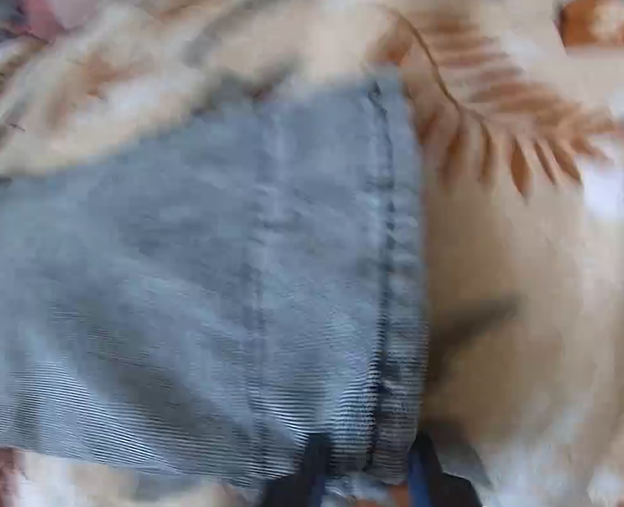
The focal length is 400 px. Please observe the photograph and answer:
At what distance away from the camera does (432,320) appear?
135 mm

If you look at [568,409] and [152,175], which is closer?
[568,409]

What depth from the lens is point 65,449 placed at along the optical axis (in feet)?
0.471

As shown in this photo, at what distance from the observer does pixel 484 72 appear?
0.623 ft

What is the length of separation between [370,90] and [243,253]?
88mm

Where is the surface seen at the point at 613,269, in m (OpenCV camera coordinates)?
(0.118, 0.000, 0.124)

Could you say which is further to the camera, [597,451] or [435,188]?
[435,188]

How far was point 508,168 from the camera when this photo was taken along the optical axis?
15.9 cm

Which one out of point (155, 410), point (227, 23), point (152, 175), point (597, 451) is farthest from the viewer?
point (227, 23)

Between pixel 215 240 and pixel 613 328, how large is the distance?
160 millimetres

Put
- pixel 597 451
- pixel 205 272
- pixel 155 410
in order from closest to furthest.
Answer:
1. pixel 597 451
2. pixel 155 410
3. pixel 205 272

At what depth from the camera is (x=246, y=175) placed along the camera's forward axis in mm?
173

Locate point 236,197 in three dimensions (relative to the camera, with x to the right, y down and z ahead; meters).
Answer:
(-0.033, -0.025, 0.169)

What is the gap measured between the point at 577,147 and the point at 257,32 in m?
0.222

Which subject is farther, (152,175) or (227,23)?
(227,23)

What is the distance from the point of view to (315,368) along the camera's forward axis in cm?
11.9

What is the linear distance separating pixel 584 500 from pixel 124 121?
33.3cm

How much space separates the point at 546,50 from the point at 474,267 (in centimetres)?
16.7

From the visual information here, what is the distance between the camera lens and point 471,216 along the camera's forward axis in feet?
0.497

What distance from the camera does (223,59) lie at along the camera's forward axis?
25.3 centimetres

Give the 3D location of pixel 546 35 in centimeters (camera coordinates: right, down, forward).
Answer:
(14.2, -15.4, 19.9)

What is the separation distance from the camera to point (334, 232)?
141mm

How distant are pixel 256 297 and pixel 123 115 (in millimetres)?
210
